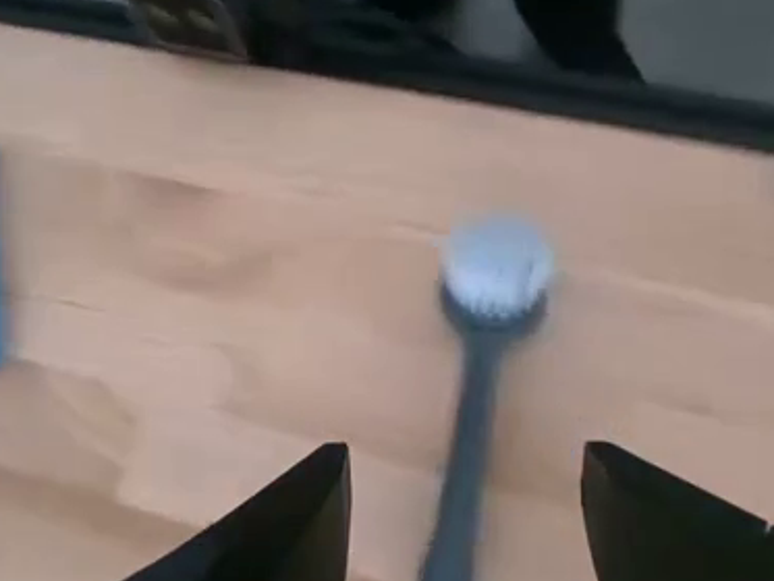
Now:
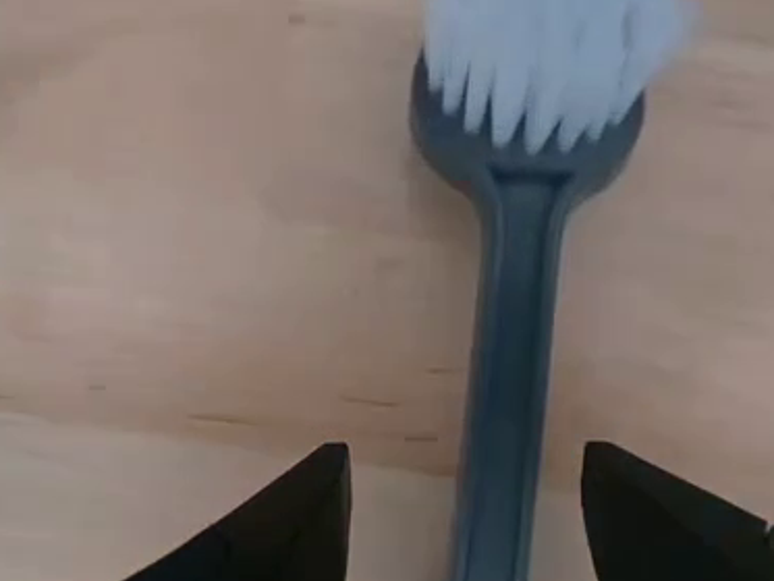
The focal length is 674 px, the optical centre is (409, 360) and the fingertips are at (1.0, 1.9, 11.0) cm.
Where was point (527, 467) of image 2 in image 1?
[484, 465]
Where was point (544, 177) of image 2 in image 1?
[494, 329]
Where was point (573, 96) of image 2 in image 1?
[500, 291]
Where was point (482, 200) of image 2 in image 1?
[465, 337]
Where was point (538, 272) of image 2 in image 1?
[487, 373]
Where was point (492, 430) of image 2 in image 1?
[462, 446]
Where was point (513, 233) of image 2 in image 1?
[477, 353]
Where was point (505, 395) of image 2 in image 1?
[477, 427]
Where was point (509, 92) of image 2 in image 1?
[473, 287]
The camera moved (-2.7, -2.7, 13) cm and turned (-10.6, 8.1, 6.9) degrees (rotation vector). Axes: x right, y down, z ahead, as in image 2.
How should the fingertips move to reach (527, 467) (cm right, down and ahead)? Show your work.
In image 1: (484, 465)
Lens distortion: small
With the camera's turn undone = (484, 465) rotated by (10.6, -8.1, -6.9) degrees = (392, 335)
Parallax in x = 392 − 527 = -135 px
Pixels from centre = 392 − 409 = -17 px
Depth = (focal length × move right − pixels from centre × move ahead) / parallax = (674 × (-2.7) − (-17) × 13) / (-135) = (-1819.8 − (-221)) / (-135) = -1598.8 / (-135) = 11.8 cm
Right of the camera = (x − centre x) × depth / focal length = (527 − 409) × 11.8 / 674 = 2.1 cm
Down from the camera = (y − centre y) × depth / focal length = (467 − 360) × 11.8 / 674 = 1.9 cm
From the fingertips = (right, down, depth) − fingertips = (2.1, 1.9, 11.8) − (1.0, 1.9, 11.0) = (1.1, 0.0, 0.8) cm
Is that point where the fingertips would close? maybe
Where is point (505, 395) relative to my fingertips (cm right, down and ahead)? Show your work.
In image 1: (477, 427)
Lens distortion: small
With the camera's turn undone = (477, 427) rotated by (10.6, -8.1, -6.9) degrees = (381, 299)
Parallax in x = 381 − 505 = -124 px
Pixels from centre = 381 − 409 = -28 px
Depth = (focal length × move right − pixels from centre × move ahead) / parallax = (674 × (-2.7) − (-28) × 13) / (-124) = (-1819.8 − (-364)) / (-124) = -1455.8 / (-124) = 11.7 cm
Right of the camera = (x − centre x) × depth / focal length = (505 − 409) × 11.7 / 674 = 1.7 cm
Down from the camera = (y − centre y) × depth / focal length = (395 − 360) × 11.7 / 674 = 0.6 cm
From the fingertips = (right, down, depth) − fingertips = (1.7, 0.6, 11.7) − (1.0, 1.9, 11.0) = (0.7, -1.3, 0.7) cm
Is that point where the fingertips would close? maybe
